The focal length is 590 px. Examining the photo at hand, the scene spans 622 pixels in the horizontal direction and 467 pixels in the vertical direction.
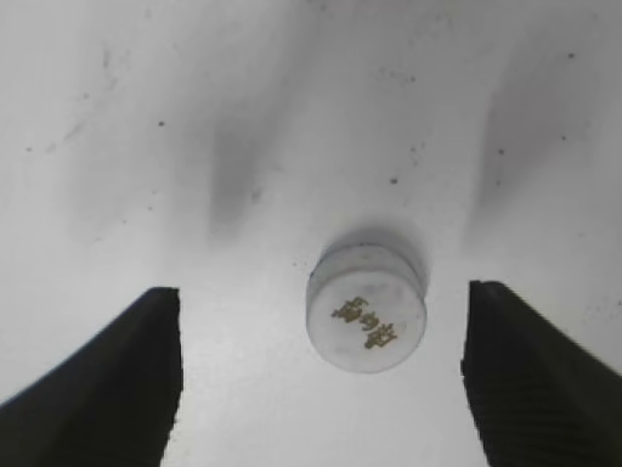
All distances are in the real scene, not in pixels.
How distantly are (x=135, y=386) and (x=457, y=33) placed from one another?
0.302ft

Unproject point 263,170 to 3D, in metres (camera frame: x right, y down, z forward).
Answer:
(-0.011, -0.014, 0.137)

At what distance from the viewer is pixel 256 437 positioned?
6.54 inches

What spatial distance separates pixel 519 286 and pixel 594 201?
2.7 cm

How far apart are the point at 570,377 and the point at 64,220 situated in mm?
115

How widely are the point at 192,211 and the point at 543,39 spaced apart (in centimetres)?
8.7

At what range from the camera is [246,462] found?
16.9 cm

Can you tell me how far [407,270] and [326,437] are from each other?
0.187 ft

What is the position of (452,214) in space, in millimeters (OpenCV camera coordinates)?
(33, -4, 139)

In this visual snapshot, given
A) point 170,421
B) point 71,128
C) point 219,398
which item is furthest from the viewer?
point 219,398

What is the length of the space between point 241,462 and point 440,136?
4.11 inches

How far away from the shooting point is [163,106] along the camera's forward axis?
0.436 ft

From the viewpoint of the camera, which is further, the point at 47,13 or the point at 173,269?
the point at 173,269

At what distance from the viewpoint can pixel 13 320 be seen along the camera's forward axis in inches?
6.15

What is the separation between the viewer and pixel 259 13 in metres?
0.124

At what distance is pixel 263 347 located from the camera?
0.155m

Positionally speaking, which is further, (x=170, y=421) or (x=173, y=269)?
(x=173, y=269)

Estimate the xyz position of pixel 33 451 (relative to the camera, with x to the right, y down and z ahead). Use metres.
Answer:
(-0.031, 0.024, 0.069)

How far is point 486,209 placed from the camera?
138 mm

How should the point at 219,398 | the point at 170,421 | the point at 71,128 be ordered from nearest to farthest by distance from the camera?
the point at 170,421 < the point at 71,128 < the point at 219,398

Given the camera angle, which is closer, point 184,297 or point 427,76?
point 427,76

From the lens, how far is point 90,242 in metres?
0.147

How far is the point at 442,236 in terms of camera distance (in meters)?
0.141
